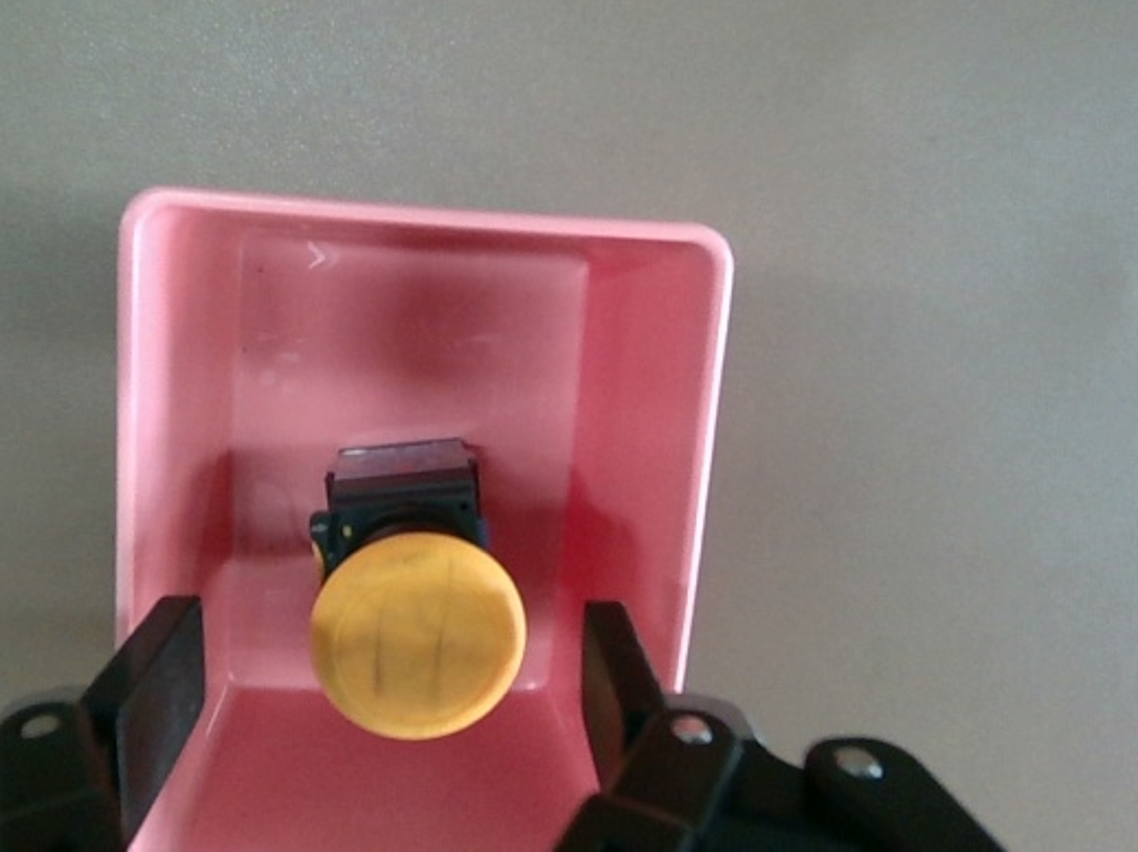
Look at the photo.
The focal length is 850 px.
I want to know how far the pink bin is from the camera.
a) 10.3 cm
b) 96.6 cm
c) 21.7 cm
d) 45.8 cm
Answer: c
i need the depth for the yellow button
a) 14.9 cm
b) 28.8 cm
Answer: a
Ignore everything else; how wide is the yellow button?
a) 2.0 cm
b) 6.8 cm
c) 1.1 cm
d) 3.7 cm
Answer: d
